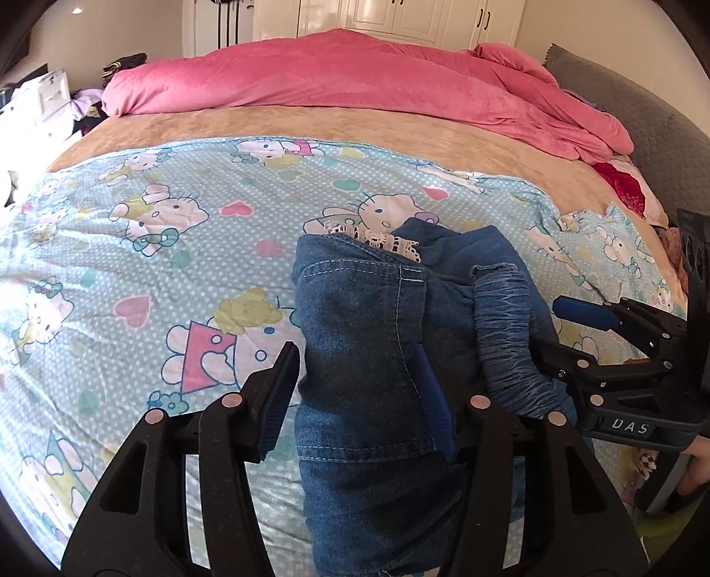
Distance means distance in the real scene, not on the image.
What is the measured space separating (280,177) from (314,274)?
18.1cm

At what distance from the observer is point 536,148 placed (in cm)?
58.2

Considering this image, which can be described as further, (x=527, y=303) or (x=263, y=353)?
(x=263, y=353)

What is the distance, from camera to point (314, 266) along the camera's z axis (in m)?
0.15

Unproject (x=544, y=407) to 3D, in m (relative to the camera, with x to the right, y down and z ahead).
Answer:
(0.088, 0.057, 0.094)

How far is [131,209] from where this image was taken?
21.5 cm

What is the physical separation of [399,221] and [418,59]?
0.56 m

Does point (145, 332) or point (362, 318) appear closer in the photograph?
point (362, 318)

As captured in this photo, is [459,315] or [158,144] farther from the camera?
[158,144]

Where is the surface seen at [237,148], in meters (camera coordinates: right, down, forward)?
(-0.155, -0.178, 0.306)

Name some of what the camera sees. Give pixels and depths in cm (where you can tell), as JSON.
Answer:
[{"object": "tan blanket", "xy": [276, 124], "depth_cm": 37.2}, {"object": "folded blue jeans", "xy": [368, 327], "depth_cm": 12.5}, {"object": "cartoon-cat sheet", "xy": [132, 274], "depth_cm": 17.2}, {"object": "grey headboard", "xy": [630, 115]}, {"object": "pink duvet", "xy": [355, 75], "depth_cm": 44.5}]

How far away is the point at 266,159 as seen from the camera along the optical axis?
29.8cm

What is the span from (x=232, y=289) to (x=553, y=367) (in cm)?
20.8

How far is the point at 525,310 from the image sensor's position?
12.4 cm

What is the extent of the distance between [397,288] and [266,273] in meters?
0.10

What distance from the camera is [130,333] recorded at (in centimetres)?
14.5

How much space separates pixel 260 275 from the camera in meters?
0.19

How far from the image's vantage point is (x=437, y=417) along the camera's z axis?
0.261 feet
